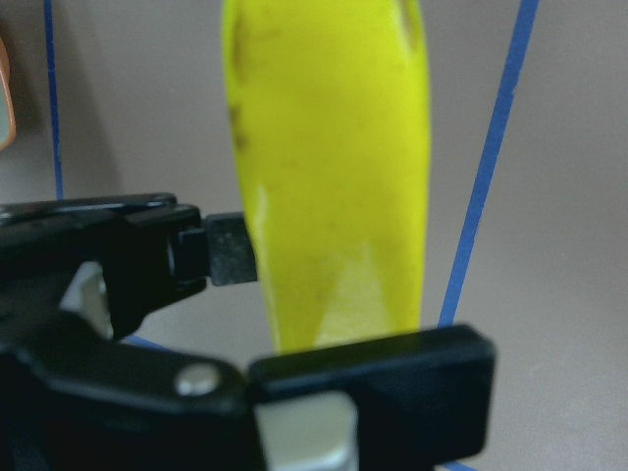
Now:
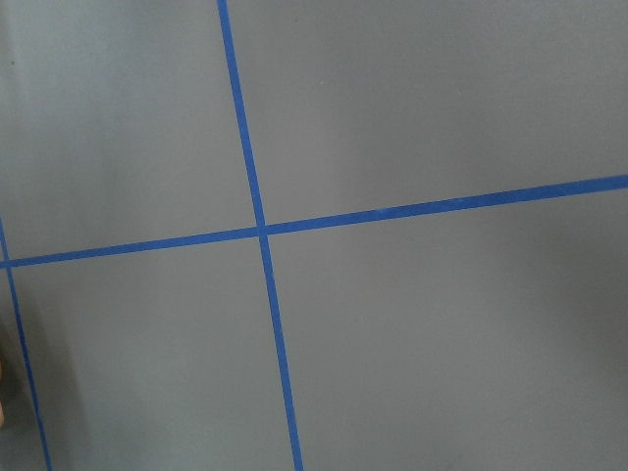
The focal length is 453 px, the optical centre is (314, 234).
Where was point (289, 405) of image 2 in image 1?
[475, 212]
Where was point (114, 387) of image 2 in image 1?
[185, 132]
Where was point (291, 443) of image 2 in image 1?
[454, 264]
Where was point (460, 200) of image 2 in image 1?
out of view
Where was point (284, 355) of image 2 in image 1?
[500, 134]
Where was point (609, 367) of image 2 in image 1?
out of view
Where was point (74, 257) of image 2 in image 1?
out of view
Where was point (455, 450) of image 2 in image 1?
out of view
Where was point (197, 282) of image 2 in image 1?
out of view
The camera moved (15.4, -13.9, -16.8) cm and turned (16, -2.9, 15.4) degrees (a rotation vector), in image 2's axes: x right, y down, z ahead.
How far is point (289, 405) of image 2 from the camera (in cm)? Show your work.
In image 1: (475, 212)
Lens distortion: small
Without the rotation = (475, 212) rotated by (-16, 2.9, -15.4) degrees = (509, 292)
Parallax in x = 509 - 289 = 220 px
Pixels from centre = 509 - 314 = 195 px
Depth = (focal length · move right - pixels from centre · move ahead) / parallax = (453 · 15.4 - 195 · (-16.8)) / 220 = (6976.2 - (-3276)) / 220 = 10252.2 / 220 = 46.6 cm
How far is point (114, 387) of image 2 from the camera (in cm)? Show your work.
In image 1: (185, 132)
Lens distortion: small
Without the rotation = (185, 132) rotated by (-16, 2.9, -15.4) degrees = (206, 293)
Parallax in y = 293 - 387 = -94 px
Pixels from centre = 293 - 234 = 59 px
Depth = (focal length · move down - pixels from centre · move ahead) / parallax = (453 · (-13.9) - 59 · (-16.8)) / (-94) = (-6296.7 - (-991.2)) / (-94) = -5305.5 / (-94) = 56.4 cm
